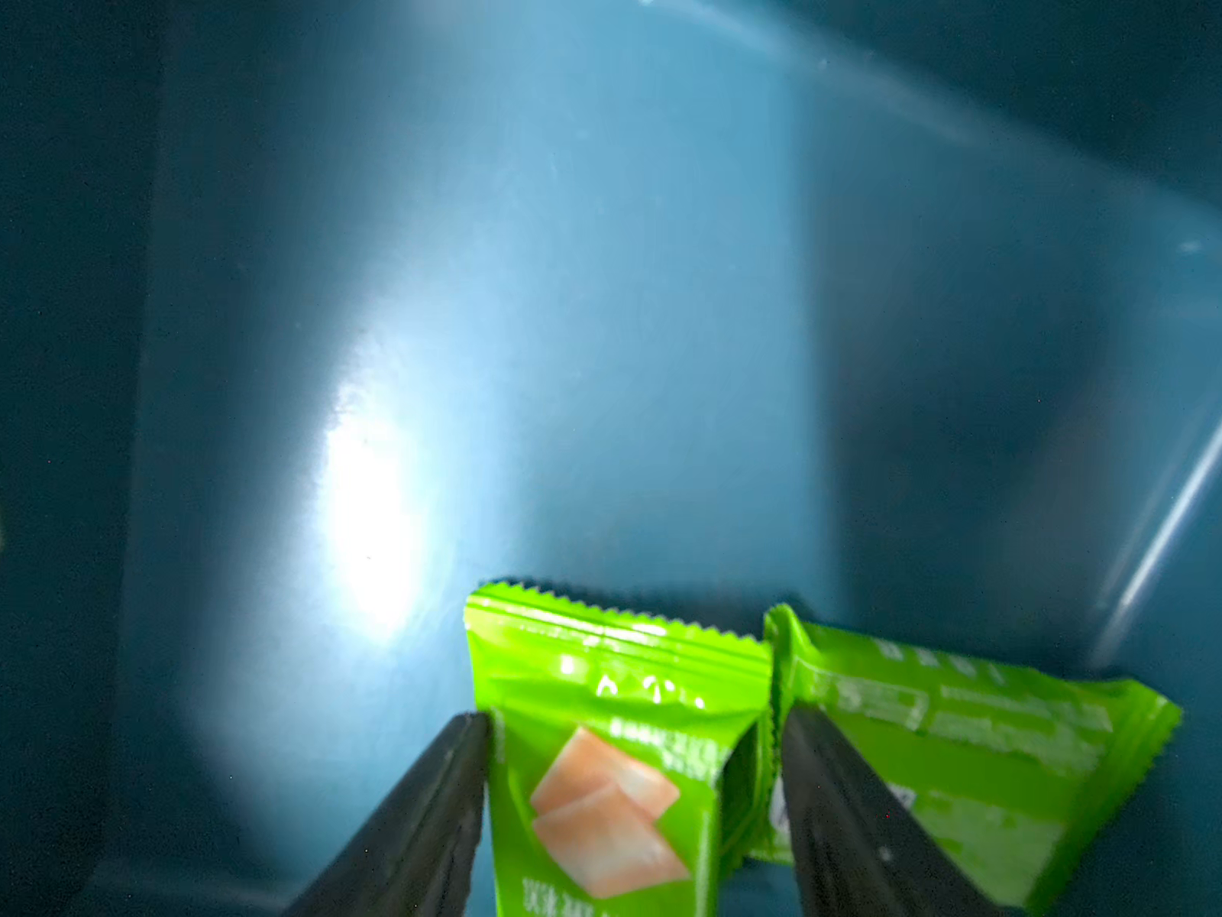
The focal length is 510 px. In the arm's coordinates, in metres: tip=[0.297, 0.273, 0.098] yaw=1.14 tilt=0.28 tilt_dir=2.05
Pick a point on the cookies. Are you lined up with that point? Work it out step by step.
Cookies: pixel (605, 763)
Spot straight below the gripper: (626, 748)
Error right in the picture ~ -0.005 m
Error up in the picture ~ 0.003 m
Picture right, in the arm's axes = (cos(yaw), sin(yaw)) = (cos(1.14), sin(1.14)) = (0.418, 0.909)
Picture up, in the arm's axes = (-sin(yaw), cos(yaw)) = (-0.909, 0.418)
Move = error right * picture right + error up * picture up = -0.005 * (0.418, 0.909) + 0.003 * (-0.909, 0.418) = (-0.005, -0.003) m
New position = tip + move = (0.297, 0.273) + (-0.005, -0.003) = (0.292, 0.270) m
Length of the move = sqrt((-0.005)**2 + (-0.003)**2) = 0.006 m
Lined up (within 0.02 m)? 0.006 < 0.02, so yes
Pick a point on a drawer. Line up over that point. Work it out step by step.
Drawer: pixel (560, 318)
Spot straight below the gripper: (626, 748)
Error right in the picture ~ -0.010 m
Error up in the picture ~ 0.072 m
Picture right, in the arm's axes = (cos(yaw), sin(yaw)) = (cos(1.14), sin(1.14)) = (0.418, 0.909)
Picture up, in the arm's axes = (-sin(yaw), cos(yaw)) = (-0.909, 0.418)
Move = error right * picture right + error up * picture up = -0.010 * (0.418, 0.909) + 0.072 * (-0.909, 0.418) = (-0.070, 0.021) m
New position = tip + move = (0.297, 0.273) + (-0.070, 0.021) = (0.227, 0.294) m
Length of the move = sqrt((-0.070)**2 + 0.021**2) = 0.073 m
Lined up already (within 0.02 m)? 0.073 >= 0.02, so no
